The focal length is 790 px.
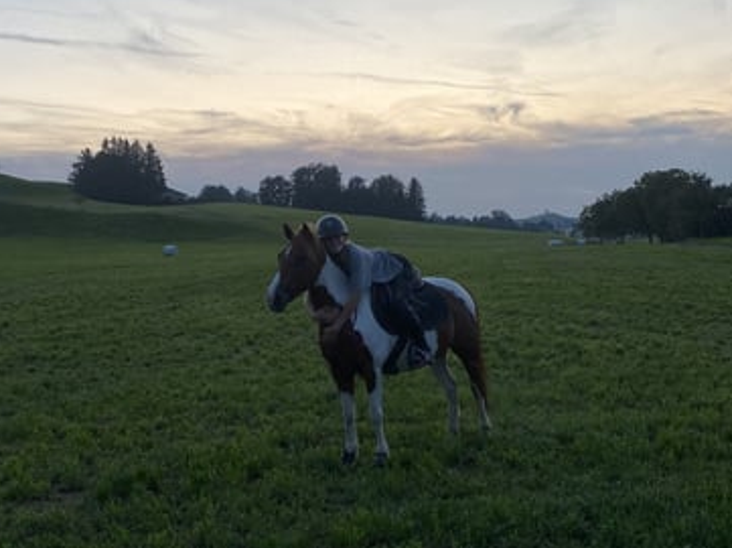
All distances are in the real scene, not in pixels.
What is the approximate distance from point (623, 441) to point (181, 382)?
6.20 meters

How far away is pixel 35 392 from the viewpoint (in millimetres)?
11025

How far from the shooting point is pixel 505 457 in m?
7.59

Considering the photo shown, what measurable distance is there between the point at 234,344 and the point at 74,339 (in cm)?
335

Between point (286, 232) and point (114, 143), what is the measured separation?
43899mm

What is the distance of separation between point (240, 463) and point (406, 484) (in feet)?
5.44

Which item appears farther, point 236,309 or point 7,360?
point 236,309

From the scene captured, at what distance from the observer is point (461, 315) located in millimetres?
8064

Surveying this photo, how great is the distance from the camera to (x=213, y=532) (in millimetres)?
5894

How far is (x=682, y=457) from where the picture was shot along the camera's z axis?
7.77 m

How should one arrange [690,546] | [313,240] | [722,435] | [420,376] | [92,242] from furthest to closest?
[92,242] > [420,376] > [722,435] > [313,240] > [690,546]

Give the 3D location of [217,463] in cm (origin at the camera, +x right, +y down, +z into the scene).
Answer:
(-145, 186, 759)

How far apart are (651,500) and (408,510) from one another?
199 cm

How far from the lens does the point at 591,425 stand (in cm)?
876

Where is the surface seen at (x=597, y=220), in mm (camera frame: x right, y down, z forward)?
(8284, -1887, 29257)

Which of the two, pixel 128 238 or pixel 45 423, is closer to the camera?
pixel 45 423

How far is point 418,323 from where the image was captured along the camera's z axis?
7.38 meters

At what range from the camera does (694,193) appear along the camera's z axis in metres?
26.8

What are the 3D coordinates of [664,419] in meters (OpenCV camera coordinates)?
(3.31, 1.64, 9.02)

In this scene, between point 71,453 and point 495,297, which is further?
point 495,297

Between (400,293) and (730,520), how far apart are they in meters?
3.22

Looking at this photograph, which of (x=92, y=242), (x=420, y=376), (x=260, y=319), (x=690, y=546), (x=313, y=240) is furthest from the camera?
(x=92, y=242)

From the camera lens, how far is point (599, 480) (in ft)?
23.2
